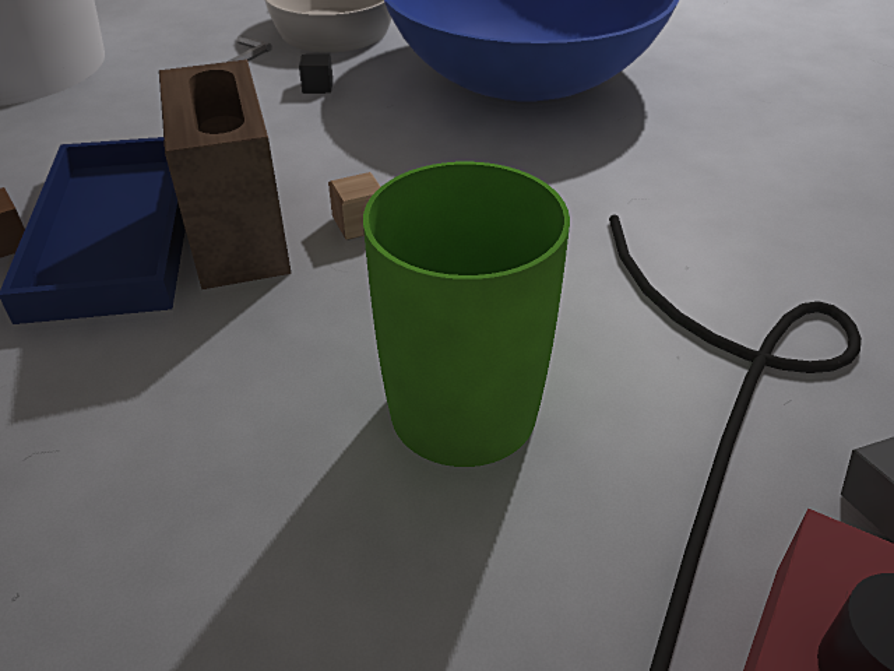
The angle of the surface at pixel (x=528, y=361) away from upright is 2°.
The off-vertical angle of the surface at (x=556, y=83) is 38°.
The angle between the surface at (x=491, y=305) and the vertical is 0°.
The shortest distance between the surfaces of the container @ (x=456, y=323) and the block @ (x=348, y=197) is 8.8 centimetres.
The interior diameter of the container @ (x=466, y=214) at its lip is 5.8 centimetres.
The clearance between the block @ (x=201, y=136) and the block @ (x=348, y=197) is 2.5 centimetres.
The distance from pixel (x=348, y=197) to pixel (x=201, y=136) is 7.3 centimetres.
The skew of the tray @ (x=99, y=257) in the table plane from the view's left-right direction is 82°.
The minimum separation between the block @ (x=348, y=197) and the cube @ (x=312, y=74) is 12.7 centimetres.
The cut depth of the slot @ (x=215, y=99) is 2.2 centimetres.
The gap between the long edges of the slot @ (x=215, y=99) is 1.9 centimetres.
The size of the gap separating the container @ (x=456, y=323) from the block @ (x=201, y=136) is 7.9 centimetres.
